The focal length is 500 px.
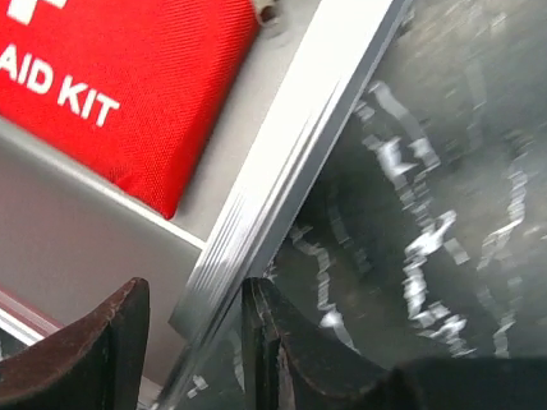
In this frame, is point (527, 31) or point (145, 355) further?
point (527, 31)

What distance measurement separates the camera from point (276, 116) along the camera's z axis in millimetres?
128

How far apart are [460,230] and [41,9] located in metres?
0.204

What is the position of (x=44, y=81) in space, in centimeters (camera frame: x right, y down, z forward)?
(-10.4, -5.6, 22.0)

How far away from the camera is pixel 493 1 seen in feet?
0.663

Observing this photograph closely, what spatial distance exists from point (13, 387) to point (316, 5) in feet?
0.632

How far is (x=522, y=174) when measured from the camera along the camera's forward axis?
8.36 inches

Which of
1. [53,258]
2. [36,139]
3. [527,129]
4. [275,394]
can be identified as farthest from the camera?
[36,139]

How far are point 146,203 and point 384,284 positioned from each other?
0.113 meters

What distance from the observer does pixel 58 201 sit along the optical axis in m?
0.218

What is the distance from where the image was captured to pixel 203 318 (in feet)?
0.458

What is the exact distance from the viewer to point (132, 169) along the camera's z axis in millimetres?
218

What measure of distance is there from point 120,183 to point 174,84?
50 mm

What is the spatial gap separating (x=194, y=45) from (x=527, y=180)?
5.69 inches

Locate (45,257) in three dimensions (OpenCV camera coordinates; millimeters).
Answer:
(-87, 20, 184)

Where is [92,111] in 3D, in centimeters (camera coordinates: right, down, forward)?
(-7.9, -4.1, 21.6)

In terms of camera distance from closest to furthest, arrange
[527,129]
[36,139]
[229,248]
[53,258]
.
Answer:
[229,248]
[53,258]
[527,129]
[36,139]

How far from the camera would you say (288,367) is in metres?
0.079

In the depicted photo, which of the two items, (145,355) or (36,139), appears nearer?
(145,355)

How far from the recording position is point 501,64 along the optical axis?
206mm

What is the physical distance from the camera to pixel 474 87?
0.688ft

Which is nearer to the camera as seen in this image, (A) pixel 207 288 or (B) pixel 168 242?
(A) pixel 207 288

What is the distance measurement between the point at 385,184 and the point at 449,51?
0.189 feet
